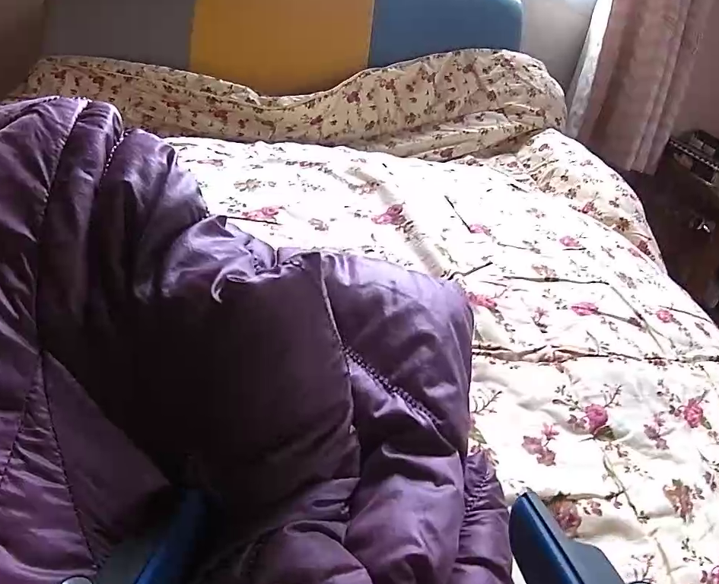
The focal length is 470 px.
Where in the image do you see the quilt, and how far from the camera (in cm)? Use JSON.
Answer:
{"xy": [622, 344], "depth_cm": 29.8}

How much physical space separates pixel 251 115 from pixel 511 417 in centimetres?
83.2

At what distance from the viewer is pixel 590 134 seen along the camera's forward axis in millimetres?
1226

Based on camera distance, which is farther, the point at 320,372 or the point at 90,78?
the point at 90,78

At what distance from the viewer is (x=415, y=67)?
960mm

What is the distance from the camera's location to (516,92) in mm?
978

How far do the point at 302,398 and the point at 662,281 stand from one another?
45.3 cm

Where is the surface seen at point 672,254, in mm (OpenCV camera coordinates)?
(1064, -180, 1347)

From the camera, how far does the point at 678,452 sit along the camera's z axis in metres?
0.221

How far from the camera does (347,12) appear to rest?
0.907 meters

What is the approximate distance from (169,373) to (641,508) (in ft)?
0.721

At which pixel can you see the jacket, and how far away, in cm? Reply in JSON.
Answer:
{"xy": [128, 442], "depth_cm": 10.6}

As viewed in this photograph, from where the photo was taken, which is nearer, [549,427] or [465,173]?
[549,427]

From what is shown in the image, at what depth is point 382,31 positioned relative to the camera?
3.082 feet

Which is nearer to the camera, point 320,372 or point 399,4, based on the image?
point 320,372

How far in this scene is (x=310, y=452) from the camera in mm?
107

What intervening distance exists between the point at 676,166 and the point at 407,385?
1592 millimetres

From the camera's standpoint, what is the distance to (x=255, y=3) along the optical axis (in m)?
0.857

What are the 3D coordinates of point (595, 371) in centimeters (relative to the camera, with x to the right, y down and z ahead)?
(15.0, 4.5, 26.8)
